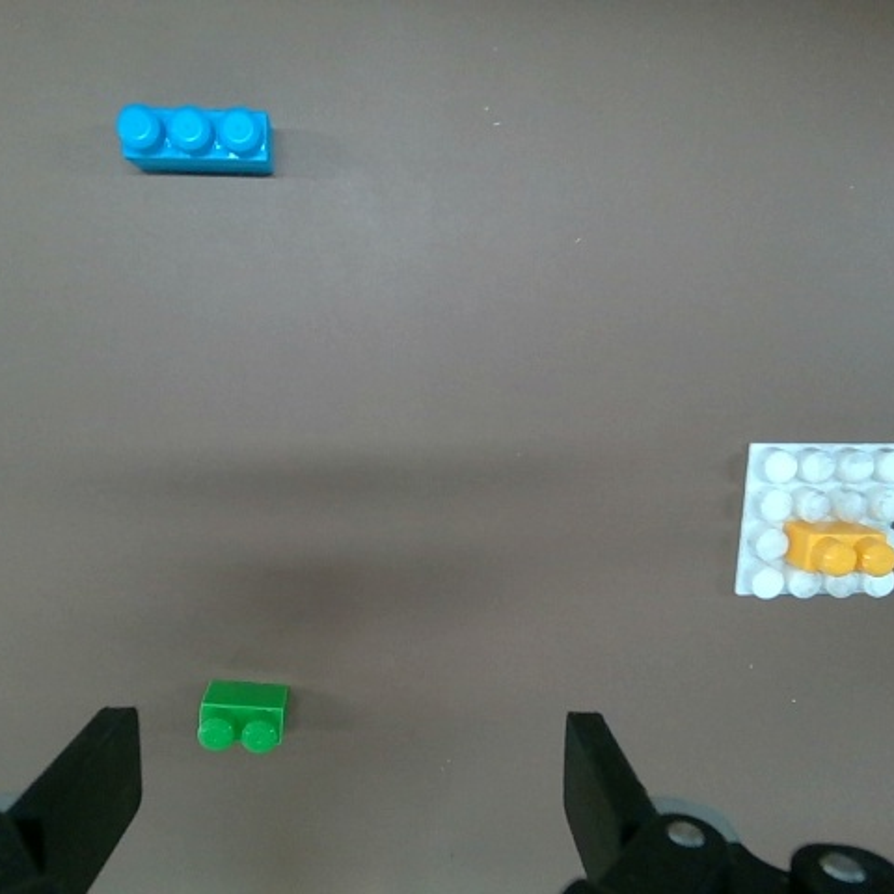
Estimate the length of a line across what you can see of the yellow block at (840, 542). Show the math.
Physical size ~ 4.0 cm
Endpoints: (839, 575), (841, 523)
Size in pixels = sqrt((841 - 839)**2 + (575 - 523)**2) = 52 px
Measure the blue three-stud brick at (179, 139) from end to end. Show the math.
Physical size ~ 9.5 cm
Endpoints: (119, 138), (270, 141)
Size in pixels = sqrt((270 - 119)**2 + (141 - 138)**2) = 151 px
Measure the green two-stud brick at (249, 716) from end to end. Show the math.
Physical size ~ 6.3 cm
Endpoints: (201, 713), (284, 719)
Size in pixels = sqrt((284 - 201)**2 + (719 - 713)**2) = 83 px
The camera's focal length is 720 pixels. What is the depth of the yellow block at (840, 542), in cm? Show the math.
Depth = focal length * physical size / size in pixels = 720 * 4.0 / 52 = 55.4 cm
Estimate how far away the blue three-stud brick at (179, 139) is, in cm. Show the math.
Depth = focal length * physical size / size in pixels = 720 * 9.5 / 151 = 45.3 cm
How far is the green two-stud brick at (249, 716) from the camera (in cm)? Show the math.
Depth = focal length * physical size / size in pixels = 720 * 6.3 / 83 = 54.7 cm
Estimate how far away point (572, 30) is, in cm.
50.5
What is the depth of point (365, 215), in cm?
52.0
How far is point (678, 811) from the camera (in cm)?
62.9
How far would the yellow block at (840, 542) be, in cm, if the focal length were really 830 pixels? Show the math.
Depth = focal length * physical size / size in pixels = 830 * 4.0 / 52 = 63.8 cm
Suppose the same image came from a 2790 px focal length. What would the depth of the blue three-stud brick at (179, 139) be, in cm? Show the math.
Depth = focal length * physical size / size in pixels = 2790 * 9.5 / 151 = 175.5 cm
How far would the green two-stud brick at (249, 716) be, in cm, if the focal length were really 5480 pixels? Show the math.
Depth = focal length * physical size / size in pixels = 5480 * 6.3 / 83 = 416.0 cm
